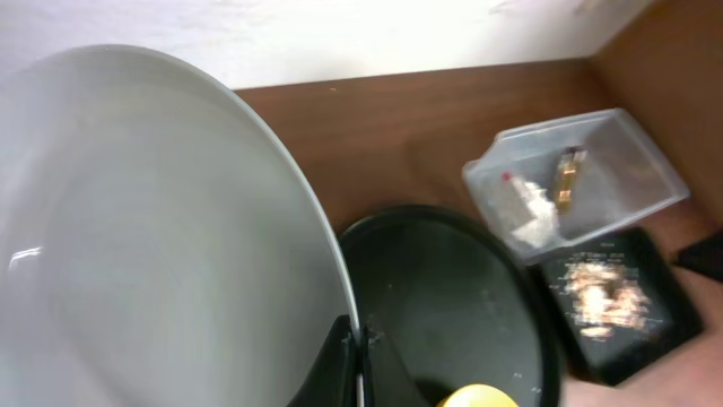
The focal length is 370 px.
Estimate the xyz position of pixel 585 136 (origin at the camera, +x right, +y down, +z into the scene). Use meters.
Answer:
(0.437, -0.133, 0.713)

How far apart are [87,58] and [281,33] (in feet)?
1.377

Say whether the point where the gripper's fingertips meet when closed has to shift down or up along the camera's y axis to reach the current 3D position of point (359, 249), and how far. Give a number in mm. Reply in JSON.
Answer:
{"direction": "down", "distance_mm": 28}

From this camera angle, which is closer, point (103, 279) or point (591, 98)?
point (103, 279)

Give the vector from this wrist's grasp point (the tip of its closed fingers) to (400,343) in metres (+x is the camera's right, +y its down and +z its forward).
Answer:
(0.049, 0.140, 0.364)

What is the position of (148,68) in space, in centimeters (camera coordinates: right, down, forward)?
(-7.3, -4.6, 12.4)

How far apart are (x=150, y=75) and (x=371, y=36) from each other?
0.506 m

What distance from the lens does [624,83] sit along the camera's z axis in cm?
89.7

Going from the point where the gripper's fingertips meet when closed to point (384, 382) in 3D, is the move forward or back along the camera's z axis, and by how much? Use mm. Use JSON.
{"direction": "back", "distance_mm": 34}

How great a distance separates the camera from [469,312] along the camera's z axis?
50.4 centimetres

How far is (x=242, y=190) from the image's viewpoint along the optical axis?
12.9 cm

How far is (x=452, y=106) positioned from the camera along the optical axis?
27.23 inches

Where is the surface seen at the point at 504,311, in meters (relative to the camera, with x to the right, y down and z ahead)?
(0.202, 0.153, 0.521)

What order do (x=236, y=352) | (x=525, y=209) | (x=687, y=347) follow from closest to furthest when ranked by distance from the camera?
(x=236, y=352) → (x=525, y=209) → (x=687, y=347)

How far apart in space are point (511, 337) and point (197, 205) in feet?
1.613

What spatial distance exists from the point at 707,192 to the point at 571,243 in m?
0.561

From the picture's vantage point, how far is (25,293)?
15.2cm

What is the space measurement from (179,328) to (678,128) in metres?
1.046

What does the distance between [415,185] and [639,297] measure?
426mm

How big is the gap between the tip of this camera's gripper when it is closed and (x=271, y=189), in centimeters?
5.6

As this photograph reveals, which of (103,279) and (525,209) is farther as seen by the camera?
(525,209)

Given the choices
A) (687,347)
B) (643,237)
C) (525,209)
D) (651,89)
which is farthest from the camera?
(651,89)

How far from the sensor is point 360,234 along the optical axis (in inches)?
19.88

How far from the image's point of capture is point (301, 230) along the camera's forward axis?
0.121 metres

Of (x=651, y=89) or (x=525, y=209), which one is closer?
(x=525, y=209)

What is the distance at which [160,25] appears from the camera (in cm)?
42.3

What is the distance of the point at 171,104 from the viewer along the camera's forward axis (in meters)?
0.129
